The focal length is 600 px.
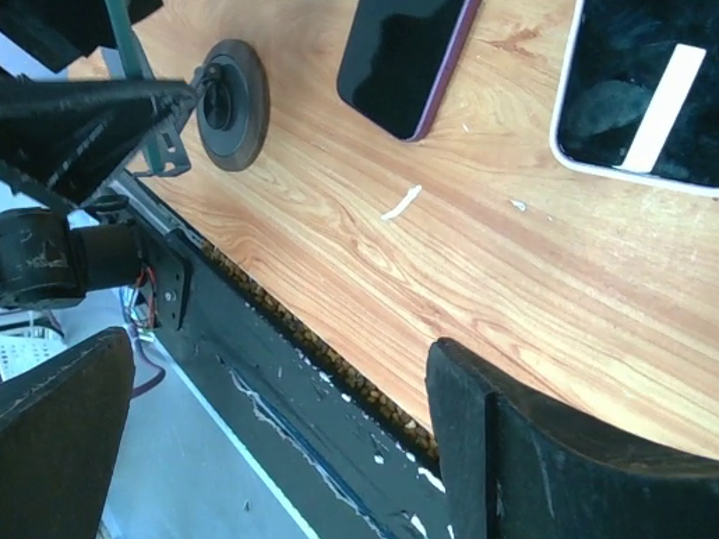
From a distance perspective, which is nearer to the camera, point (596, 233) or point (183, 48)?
point (596, 233)

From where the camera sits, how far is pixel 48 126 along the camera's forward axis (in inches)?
9.58

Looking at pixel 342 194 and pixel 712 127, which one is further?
pixel 342 194

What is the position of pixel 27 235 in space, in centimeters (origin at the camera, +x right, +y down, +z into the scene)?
(-28.1, -2.9, 47.9)

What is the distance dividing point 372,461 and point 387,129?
0.203m

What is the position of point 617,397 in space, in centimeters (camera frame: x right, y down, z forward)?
(10.5, 5.3, 25.7)

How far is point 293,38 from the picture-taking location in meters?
0.375

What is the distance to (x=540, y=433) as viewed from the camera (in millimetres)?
85

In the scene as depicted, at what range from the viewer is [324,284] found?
0.387m

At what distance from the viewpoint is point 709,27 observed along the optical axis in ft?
0.674

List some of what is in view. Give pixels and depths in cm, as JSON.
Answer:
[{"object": "pink-cased phone", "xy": [416, 37], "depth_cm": 29.6}]

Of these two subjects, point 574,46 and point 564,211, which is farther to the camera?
point 564,211

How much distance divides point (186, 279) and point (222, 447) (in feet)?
0.495

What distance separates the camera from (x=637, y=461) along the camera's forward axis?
73 mm

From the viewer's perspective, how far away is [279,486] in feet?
1.489

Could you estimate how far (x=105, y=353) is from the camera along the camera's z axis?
12.3 centimetres

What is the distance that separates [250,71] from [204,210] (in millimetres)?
132

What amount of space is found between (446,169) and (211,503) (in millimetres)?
406
